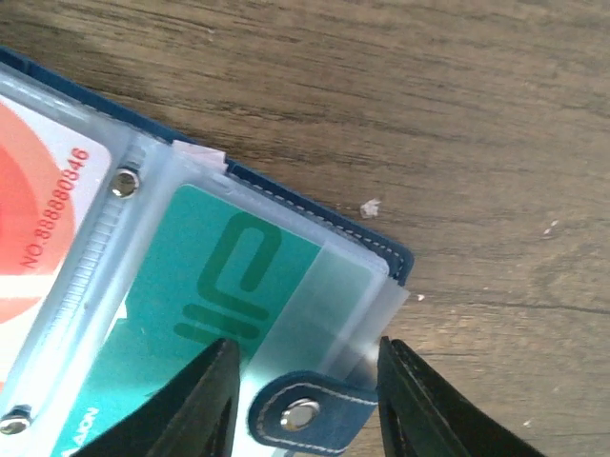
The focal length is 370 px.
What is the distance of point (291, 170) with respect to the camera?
9.4 cm

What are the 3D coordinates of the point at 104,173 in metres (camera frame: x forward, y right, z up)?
(0.070, -0.038, 0.010)

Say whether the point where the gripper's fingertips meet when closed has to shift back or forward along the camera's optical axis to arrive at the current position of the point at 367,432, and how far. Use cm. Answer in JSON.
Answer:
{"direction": "forward", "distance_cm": 3.5}

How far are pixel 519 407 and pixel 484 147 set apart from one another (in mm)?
107

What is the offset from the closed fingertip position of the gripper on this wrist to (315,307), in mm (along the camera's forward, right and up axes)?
(-4, 1, 15)

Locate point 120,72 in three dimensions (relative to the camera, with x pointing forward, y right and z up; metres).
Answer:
(0.079, -0.039, 0.034)

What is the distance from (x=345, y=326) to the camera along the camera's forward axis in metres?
0.095

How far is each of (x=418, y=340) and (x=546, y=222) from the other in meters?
0.055

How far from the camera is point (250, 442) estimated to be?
0.341 feet

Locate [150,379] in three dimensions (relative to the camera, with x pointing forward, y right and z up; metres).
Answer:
(0.087, -0.036, -0.036)

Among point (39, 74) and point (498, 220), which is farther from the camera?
point (498, 220)

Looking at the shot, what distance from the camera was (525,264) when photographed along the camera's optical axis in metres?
0.120

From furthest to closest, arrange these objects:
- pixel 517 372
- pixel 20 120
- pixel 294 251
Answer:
pixel 517 372
pixel 294 251
pixel 20 120

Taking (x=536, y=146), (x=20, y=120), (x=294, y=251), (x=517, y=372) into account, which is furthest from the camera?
(x=517, y=372)

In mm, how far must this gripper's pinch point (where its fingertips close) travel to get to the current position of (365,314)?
19

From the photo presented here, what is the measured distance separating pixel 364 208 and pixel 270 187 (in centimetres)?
2.7

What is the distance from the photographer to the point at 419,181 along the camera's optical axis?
0.103 m

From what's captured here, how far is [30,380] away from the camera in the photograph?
3.18 inches

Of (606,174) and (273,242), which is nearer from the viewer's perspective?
(273,242)

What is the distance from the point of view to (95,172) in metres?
0.069

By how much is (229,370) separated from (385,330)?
0.171 ft

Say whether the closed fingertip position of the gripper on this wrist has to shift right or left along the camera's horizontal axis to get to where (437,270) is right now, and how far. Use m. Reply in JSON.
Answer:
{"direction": "right", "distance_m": 0.040}

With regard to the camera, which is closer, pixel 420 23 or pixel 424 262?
pixel 420 23

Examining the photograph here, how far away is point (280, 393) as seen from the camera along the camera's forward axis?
3.46 inches

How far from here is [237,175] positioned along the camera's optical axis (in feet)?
0.292

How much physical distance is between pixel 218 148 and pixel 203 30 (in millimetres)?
25
